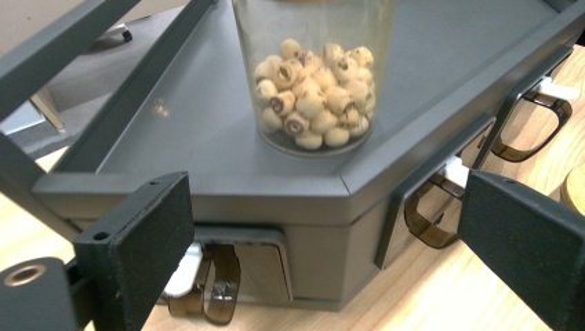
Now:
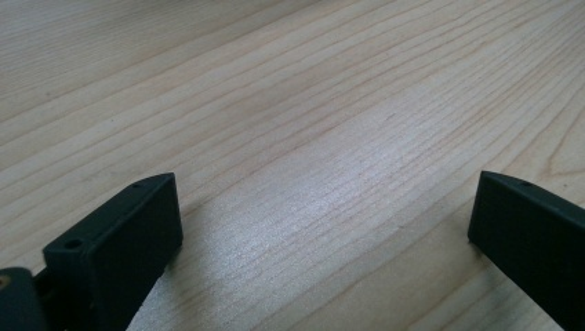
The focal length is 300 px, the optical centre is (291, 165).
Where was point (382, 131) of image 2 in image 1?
out of view
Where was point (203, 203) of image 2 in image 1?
out of view
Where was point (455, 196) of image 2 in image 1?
out of view
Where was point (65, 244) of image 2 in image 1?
on the gripper
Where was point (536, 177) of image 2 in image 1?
out of view
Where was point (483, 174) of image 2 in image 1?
on the gripper
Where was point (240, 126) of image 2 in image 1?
out of view
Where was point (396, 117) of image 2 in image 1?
out of view
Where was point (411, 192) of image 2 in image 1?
out of view
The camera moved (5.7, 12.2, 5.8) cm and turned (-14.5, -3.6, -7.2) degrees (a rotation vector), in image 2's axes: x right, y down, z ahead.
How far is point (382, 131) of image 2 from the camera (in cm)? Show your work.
Same point in image 1: out of view, so can't triangulate
Depth ≈ 14.7 cm
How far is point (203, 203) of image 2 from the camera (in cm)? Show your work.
Same point in image 1: out of view, so can't triangulate
Depth ≈ 13.1 cm
